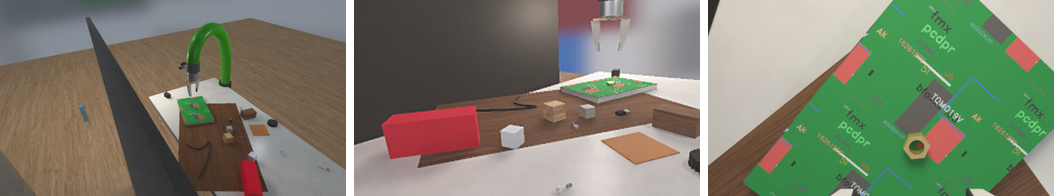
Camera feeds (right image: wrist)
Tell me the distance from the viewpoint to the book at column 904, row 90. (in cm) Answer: Around 24.8cm.
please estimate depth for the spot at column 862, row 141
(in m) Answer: Around 0.257m.
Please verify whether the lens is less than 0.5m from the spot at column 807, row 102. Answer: Yes.
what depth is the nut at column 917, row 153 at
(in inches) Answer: Around 9.8in.
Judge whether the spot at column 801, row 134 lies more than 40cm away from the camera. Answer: No.
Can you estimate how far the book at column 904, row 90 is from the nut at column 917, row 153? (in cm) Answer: Around 5.4cm.
